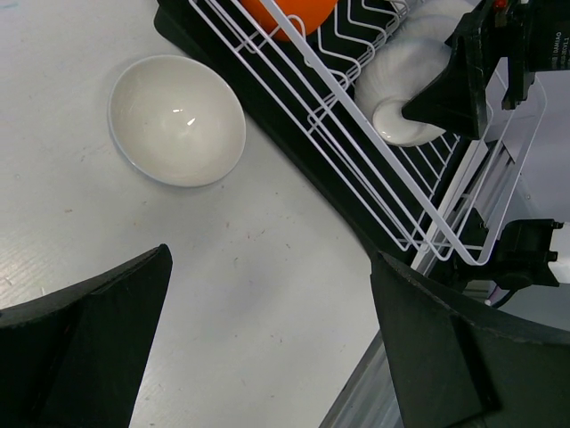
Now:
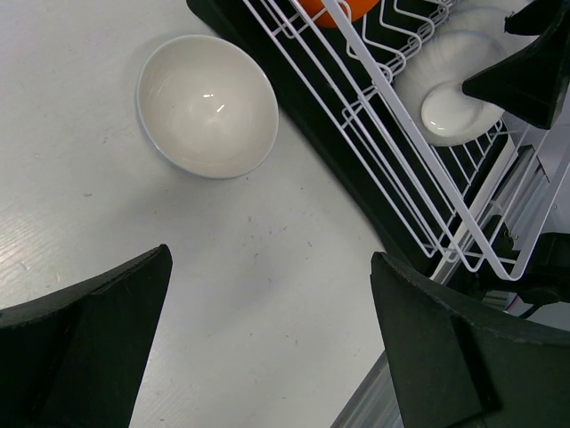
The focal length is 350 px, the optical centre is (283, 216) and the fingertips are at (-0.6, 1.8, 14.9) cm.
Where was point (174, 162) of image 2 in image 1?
[150, 175]
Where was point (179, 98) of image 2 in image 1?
[151, 115]
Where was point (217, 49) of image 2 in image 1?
[183, 67]
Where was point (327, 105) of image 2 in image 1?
[292, 113]
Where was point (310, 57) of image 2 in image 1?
[272, 70]
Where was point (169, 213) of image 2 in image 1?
[148, 224]
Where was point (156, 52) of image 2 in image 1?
[124, 73]
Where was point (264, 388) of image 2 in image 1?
[253, 388]
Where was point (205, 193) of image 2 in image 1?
[182, 203]
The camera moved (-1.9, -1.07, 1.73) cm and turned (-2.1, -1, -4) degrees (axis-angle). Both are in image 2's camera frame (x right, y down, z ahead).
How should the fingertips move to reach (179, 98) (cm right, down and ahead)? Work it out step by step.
Same point in image 1: (151, 115)
Lens distortion: small
Corrected for the turn = (151, 115) rotated by (2.1, 1, 4) degrees = (164, 93)
Shift in x = 164 - 179 = -15 px
Pixels from centre = 164 - 283 = -119 px
Depth = (focal length × move right - pixels from centre × move ahead) / shift = (350 × (-1.9) - (-119) × 1.73) / (-15) = (-665 - (-205.87)) / (-15) = -459.13 / (-15) = 30.6 cm
Right of the camera = (x - centre x) × depth / focal length = (179 - 283) × 30.6 / 350 = -9.1 cm
Down from the camera = (y - centre y) × depth / focal length = (98 - 216) × 30.6 / 350 = -10.3 cm
Offset = (right, down, depth) - fingertips = (-9.1, -10.3, 30.6) - (-0.6, 1.8, 14.9) = (-8.5, -12.1, 15.7) cm
If I closed now, would that point be between the fingertips? no
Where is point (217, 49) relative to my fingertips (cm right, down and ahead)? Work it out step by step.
Same point in image 1: (183, 67)
Lens distortion: small
Corrected for the turn = (183, 67) rotated by (2.1, 1, 4) degrees = (199, 46)
Shift in x = 199 - 217 = -18 px
Pixels from centre = 199 - 283 = -84 px
Depth = (focal length × move right - pixels from centre × move ahead) / shift = (350 × (-1.9) - (-84) × 1.73) / (-18) = (-665 - (-145.32)) / (-18) = -519.68 / (-18) = 28.9 cm
Right of the camera = (x - centre x) × depth / focal length = (217 - 283) × 28.9 / 350 = -5.4 cm
Down from the camera = (y - centre y) × depth / focal length = (49 - 216) × 28.9 / 350 = -13.8 cm
Offset = (right, down, depth) - fingertips = (-5.4, -13.8, 28.9) - (-0.6, 1.8, 14.9) = (-4.8, -15.6, 14.0) cm
If I closed now, would that point be between the fingertips? no
